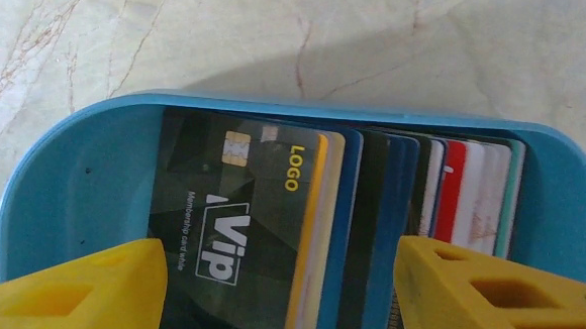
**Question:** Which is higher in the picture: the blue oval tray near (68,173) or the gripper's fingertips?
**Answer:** the blue oval tray near (68,173)

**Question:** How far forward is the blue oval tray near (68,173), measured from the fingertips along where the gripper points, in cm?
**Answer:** 3.9 cm

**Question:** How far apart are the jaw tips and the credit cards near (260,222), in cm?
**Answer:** 4.1 cm

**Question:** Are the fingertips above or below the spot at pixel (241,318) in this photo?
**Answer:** above

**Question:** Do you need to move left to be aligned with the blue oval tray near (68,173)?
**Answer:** yes

